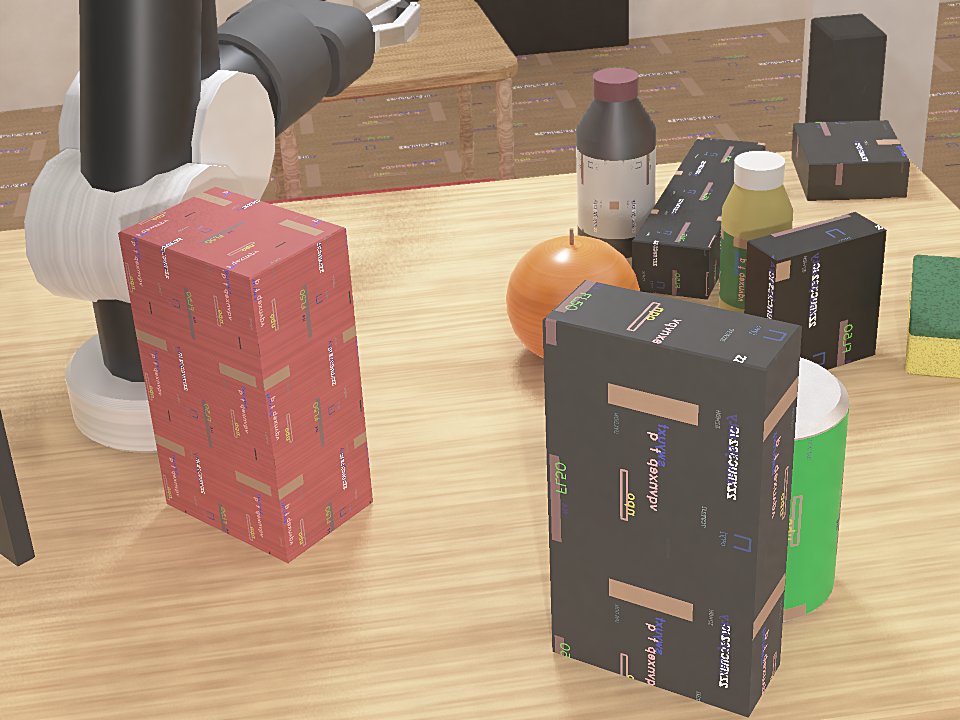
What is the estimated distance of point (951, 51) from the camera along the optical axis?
3958 mm

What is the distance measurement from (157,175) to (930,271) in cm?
47.0

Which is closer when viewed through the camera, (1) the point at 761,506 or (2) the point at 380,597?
(1) the point at 761,506

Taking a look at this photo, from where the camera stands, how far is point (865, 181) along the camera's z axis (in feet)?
3.699

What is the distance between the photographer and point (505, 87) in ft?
8.839

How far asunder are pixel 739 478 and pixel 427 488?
0.259 meters

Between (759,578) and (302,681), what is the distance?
21.6 cm

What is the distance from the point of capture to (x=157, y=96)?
32.56 inches

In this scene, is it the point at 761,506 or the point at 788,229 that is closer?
the point at 761,506

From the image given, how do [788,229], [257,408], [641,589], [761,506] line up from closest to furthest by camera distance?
[761,506], [641,589], [257,408], [788,229]

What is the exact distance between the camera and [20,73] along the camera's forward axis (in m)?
3.864

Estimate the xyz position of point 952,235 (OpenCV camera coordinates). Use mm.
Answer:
(326, -86, 1078)

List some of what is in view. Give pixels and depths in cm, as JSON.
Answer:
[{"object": "box", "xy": [251, 367], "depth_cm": 73.8}]

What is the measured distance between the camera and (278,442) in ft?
2.486

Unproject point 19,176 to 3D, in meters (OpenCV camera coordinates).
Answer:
(-1.041, -0.415, 3.534)

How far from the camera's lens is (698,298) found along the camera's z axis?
39.98 inches

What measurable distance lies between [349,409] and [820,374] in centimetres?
23.7

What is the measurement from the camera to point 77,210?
33.08 inches
